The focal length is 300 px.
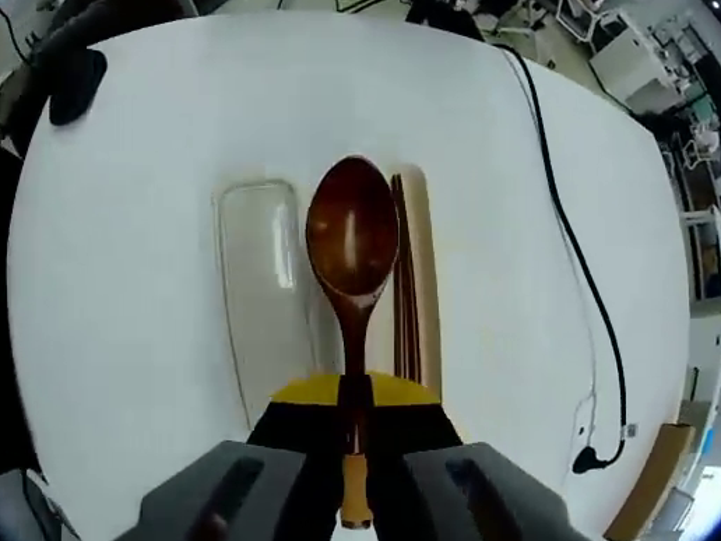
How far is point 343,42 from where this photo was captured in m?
0.220

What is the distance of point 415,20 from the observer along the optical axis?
16.26 inches

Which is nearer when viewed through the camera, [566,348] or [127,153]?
[127,153]

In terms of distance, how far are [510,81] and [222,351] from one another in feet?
1.298

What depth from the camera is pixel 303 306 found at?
18.4 centimetres

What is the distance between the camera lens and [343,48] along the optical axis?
0.218 metres

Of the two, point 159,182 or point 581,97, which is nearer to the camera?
point 159,182

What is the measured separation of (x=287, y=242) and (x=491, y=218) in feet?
0.536

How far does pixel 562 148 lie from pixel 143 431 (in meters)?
0.488

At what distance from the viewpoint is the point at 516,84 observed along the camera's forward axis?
0.268 metres

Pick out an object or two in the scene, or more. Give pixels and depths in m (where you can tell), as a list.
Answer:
- wooden cutlery case [419, 280]: 0.183 m
- dark wooden spoon [352, 245]: 0.130 m
- clear lid [263, 287]

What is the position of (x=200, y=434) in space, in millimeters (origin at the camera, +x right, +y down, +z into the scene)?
(-106, 114, 157)

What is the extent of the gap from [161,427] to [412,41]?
413 mm

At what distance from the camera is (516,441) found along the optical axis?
209 mm

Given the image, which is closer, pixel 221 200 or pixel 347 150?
pixel 221 200

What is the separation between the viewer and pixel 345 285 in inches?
4.97

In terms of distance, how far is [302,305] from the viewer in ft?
0.603

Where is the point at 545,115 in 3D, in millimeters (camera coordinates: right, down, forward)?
(230, -182, 273)
